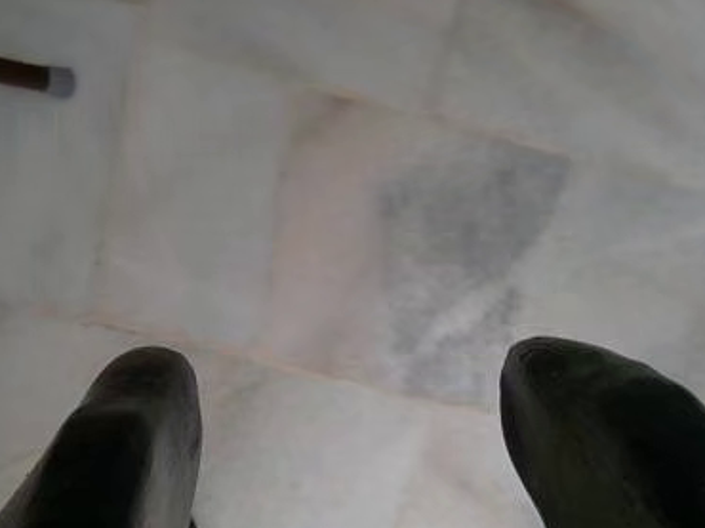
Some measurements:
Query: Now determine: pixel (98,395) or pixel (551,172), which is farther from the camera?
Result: pixel (551,172)
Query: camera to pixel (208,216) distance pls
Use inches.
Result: 26.4
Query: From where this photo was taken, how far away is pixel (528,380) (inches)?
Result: 3.7
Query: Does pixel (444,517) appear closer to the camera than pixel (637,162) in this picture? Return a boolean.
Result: true
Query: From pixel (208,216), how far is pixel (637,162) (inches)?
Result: 15.9
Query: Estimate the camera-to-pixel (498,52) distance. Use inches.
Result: 29.5
